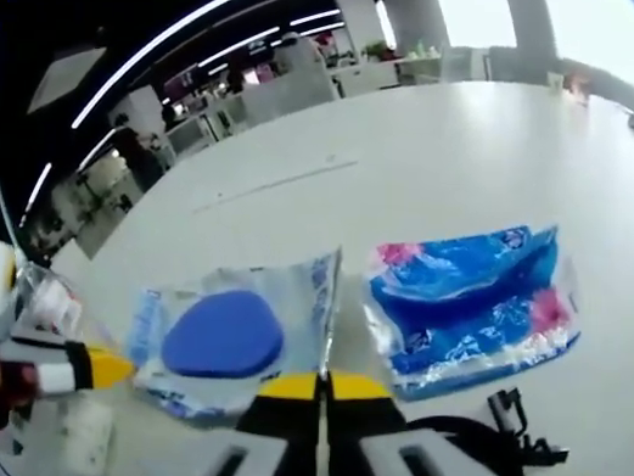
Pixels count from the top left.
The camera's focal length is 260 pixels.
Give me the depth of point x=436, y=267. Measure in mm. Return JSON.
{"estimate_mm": 159}
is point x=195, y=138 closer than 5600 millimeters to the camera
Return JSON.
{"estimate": true}
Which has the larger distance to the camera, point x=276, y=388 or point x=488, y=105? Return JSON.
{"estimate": "point x=488, y=105"}
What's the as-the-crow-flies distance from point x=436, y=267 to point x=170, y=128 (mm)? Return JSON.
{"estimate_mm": 3025}
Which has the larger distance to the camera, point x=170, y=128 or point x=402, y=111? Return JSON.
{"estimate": "point x=170, y=128"}
